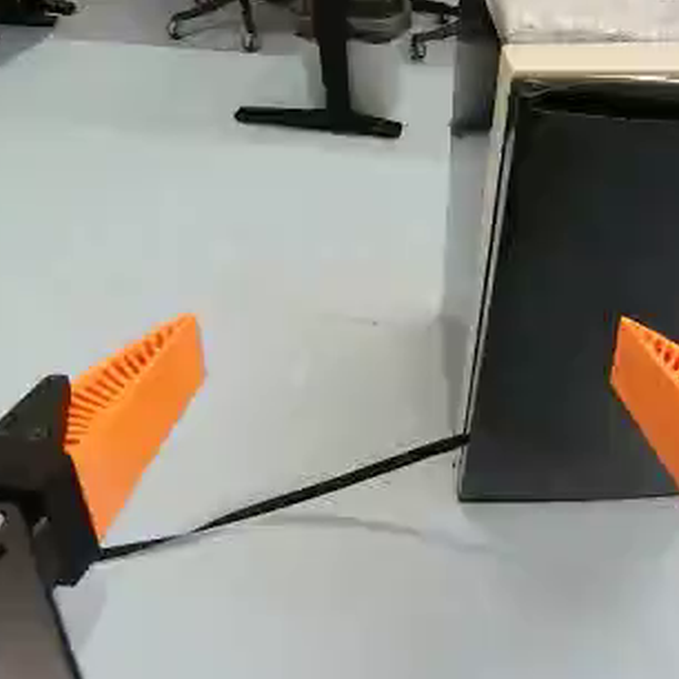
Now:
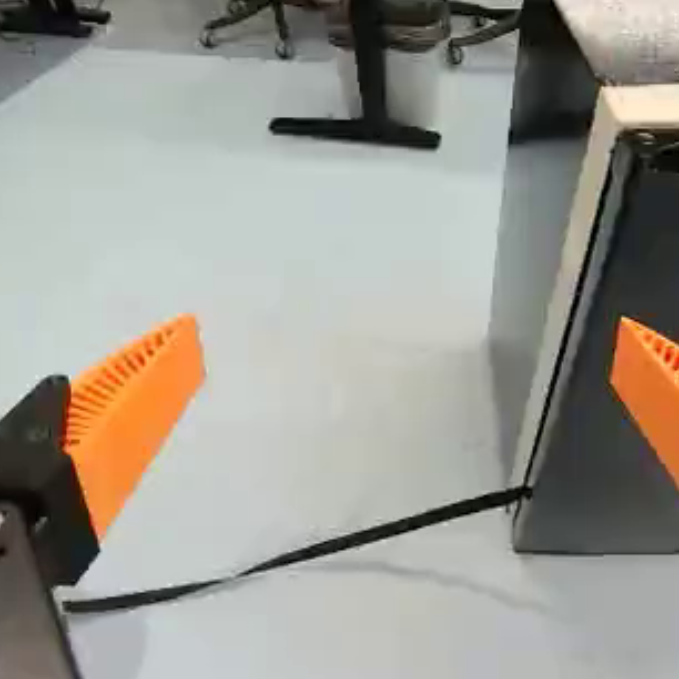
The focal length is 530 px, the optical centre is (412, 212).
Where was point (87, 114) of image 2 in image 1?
[51, 102]
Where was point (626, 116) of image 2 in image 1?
[519, 66]
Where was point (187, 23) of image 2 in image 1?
[154, 15]
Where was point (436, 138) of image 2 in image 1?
[397, 128]
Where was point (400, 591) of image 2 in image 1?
[351, 539]
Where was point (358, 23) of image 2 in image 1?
[320, 14]
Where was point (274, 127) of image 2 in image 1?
[239, 116]
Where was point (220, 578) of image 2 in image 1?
[178, 533]
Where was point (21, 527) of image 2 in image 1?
on the gripper
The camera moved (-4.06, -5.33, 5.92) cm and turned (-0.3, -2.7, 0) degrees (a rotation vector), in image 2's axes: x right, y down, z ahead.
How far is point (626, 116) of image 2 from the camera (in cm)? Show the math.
In image 1: (519, 66)
Lens distortion: small
Without the rotation = (519, 66) rotated by (0.3, 2.7, 0) degrees = (545, 61)
Shift in x = 545 - 626 = -81 px
Pixels from centre = 545 - 412 = 133 px
Depth = (focal length * move right - pixels from centre * move ahead) / shift = (530 * (-4.06) - 133 * 5.92) / (-81) = (-2151.8 - 787.36) / (-81) = -2939.16 / (-81) = 36.3 cm
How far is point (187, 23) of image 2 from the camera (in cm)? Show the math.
In image 1: (154, 15)
Lens distortion: small
Without the rotation = (154, 15) rotated by (0.3, 2.7, 0) degrees = (184, 16)
Shift in y = 16 - 23 = -7 px, too small to triangulate
Depth by eye ≈ 255.6 cm
